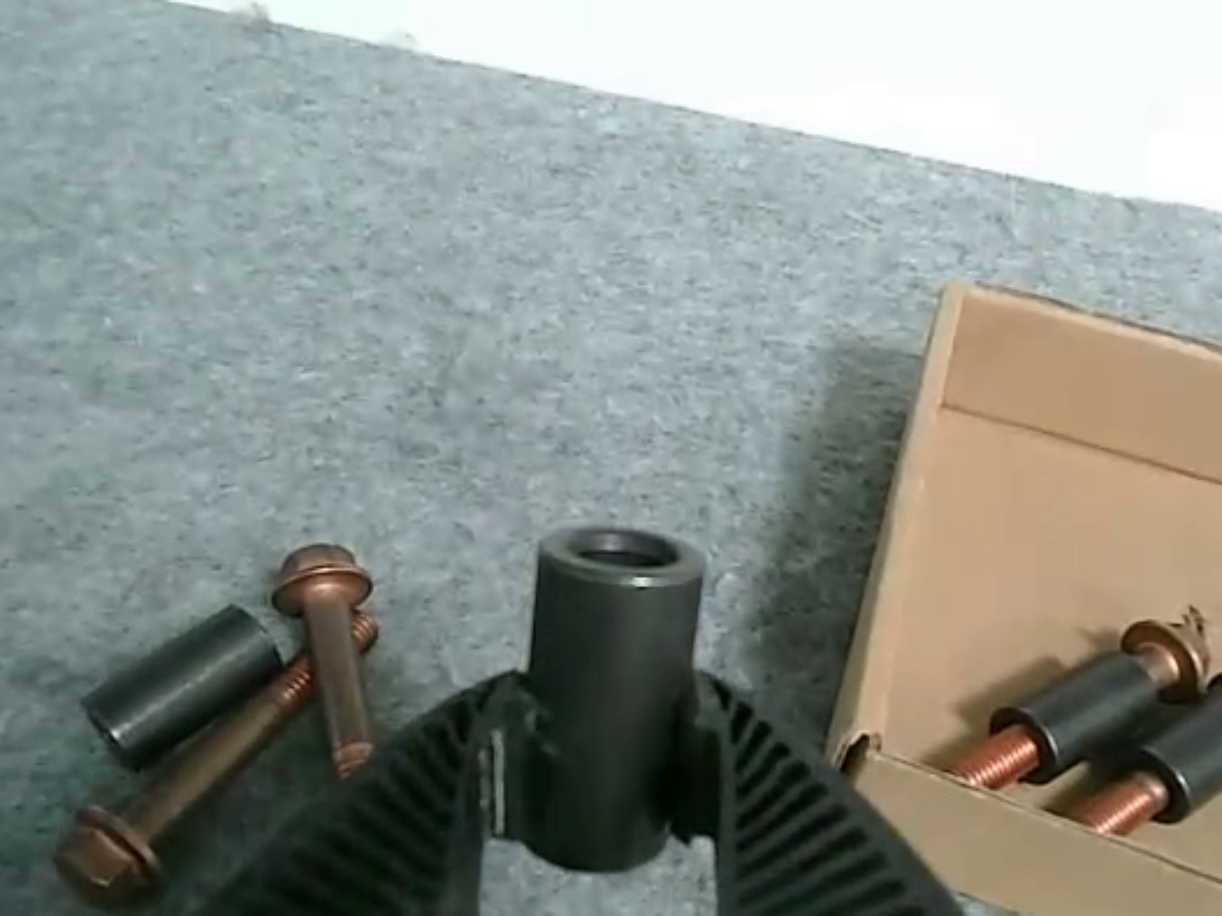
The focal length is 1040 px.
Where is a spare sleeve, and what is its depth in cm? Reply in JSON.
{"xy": [182, 682], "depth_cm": 20.3}
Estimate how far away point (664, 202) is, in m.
0.373
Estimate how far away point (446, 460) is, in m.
0.271
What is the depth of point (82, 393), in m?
0.272
